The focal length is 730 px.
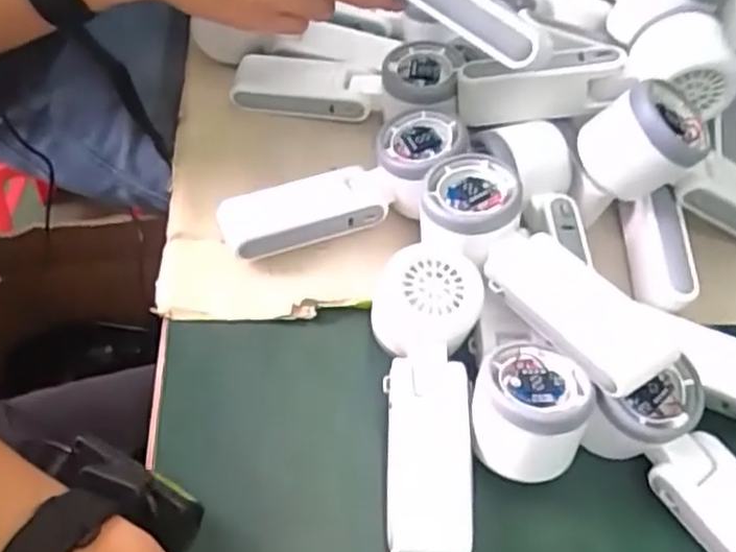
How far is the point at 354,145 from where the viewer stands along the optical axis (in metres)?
0.555

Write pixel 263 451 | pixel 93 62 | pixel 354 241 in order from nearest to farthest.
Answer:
pixel 263 451 < pixel 354 241 < pixel 93 62

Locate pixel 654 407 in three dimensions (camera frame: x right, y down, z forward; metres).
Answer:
(0.148, 0.069, 0.392)

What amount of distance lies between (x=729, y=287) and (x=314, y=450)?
0.293 metres

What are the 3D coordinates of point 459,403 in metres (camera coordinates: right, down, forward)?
(0.050, 0.070, 0.405)

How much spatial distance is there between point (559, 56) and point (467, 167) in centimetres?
10.5

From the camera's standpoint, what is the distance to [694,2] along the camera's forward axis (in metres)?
0.496

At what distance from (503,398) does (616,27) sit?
0.996ft

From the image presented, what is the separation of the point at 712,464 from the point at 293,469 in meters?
0.225

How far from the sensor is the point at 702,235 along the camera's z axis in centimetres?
51.2

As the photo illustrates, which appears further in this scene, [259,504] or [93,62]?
[93,62]

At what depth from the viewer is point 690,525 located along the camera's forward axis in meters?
0.387

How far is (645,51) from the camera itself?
0.494 m

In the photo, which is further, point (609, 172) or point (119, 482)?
point (609, 172)

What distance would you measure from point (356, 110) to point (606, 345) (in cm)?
25.6

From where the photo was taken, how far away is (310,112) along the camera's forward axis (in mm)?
547

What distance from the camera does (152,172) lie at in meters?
0.773

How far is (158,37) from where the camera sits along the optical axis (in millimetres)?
714

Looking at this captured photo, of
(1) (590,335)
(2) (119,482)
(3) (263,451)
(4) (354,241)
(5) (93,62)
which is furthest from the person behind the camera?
(5) (93,62)

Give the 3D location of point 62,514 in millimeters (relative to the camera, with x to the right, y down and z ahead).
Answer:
(-129, 101, 299)

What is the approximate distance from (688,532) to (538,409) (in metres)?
0.106

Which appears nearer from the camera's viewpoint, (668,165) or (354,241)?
(668,165)

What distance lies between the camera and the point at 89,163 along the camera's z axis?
791 mm
